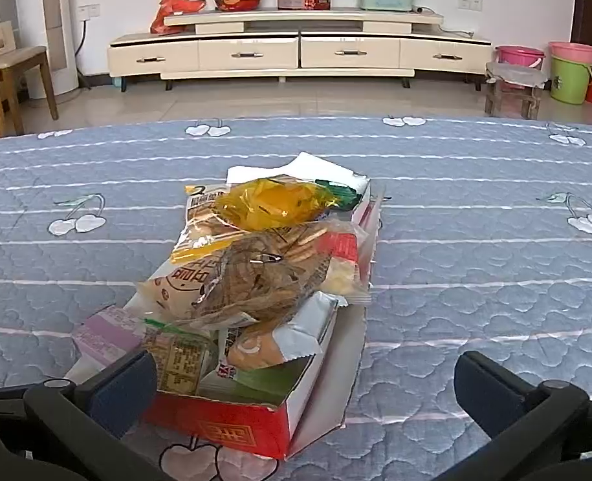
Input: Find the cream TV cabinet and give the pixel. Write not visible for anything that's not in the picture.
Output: [301, 50]
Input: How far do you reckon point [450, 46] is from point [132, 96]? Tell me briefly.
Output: Just about 1.81 m.
